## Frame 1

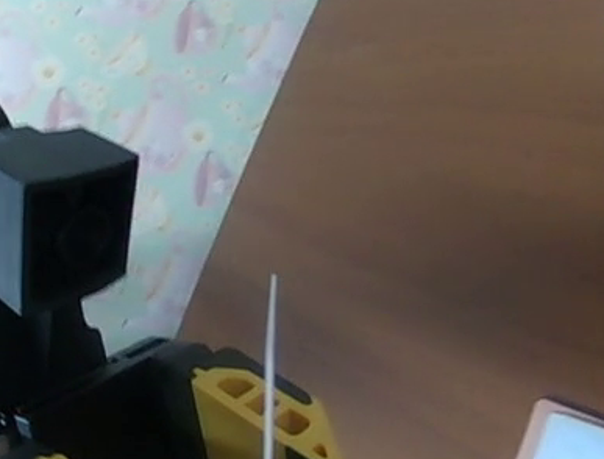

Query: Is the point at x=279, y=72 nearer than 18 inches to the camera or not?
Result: no
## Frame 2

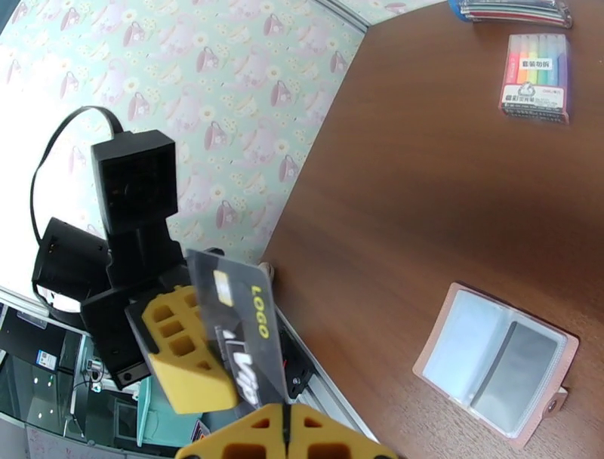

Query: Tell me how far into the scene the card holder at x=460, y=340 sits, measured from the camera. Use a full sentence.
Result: The z-distance from the camera to the card holder at x=460, y=340 is 10.5 inches.
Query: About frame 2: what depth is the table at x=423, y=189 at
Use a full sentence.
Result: The distance from the camera to the table at x=423, y=189 is 14.7 inches.
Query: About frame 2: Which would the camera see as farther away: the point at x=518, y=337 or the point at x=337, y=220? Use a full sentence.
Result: Seen from the camera, of the point at x=518, y=337 and the point at x=337, y=220 the further one is the point at x=337, y=220.
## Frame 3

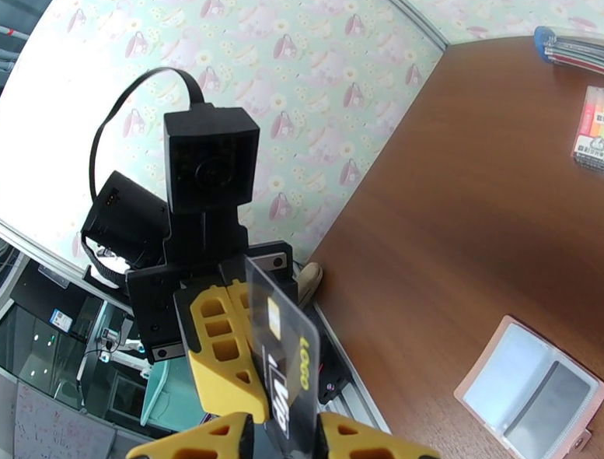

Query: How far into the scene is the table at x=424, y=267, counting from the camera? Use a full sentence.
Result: The distance from the camera to the table at x=424, y=267 is 17.1 inches.
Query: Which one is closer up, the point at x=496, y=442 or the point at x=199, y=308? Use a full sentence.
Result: Of the point at x=496, y=442 and the point at x=199, y=308, the lower depth value goes to the point at x=199, y=308.
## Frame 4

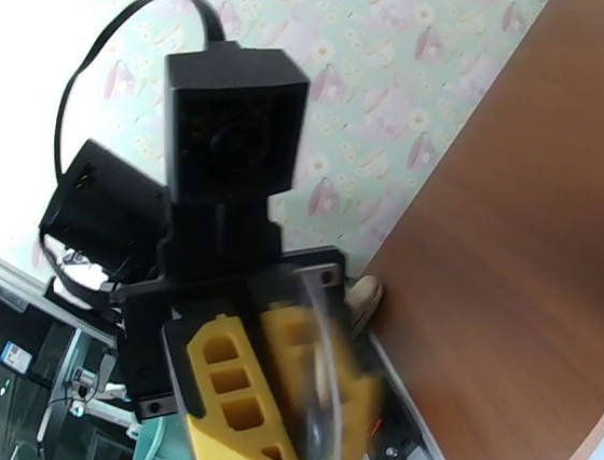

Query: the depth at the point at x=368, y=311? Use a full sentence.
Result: The camera is separated from the point at x=368, y=311 by 24.1 inches.
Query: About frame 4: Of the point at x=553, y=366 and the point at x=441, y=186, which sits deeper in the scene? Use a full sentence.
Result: Between the point at x=441, y=186 and the point at x=553, y=366, the one that lies farther from the camera is the point at x=441, y=186.
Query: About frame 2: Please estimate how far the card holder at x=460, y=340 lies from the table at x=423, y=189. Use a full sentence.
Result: The estimated distance from the table at x=423, y=189 to the card holder at x=460, y=340 is 7.7 inches.
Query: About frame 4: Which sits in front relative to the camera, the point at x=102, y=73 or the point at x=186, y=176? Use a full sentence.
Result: Of the point at x=102, y=73 and the point at x=186, y=176, nearest the camera position is the point at x=186, y=176.
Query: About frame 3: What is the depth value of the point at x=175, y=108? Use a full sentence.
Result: Looking through the camera, the point at x=175, y=108 is about 24.2 inches away.
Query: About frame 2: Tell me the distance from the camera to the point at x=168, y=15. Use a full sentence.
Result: The point at x=168, y=15 has a depth from the camera of 20.2 inches.
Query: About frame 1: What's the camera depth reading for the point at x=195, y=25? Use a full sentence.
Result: The camera is separated from the point at x=195, y=25 by 29.2 inches.
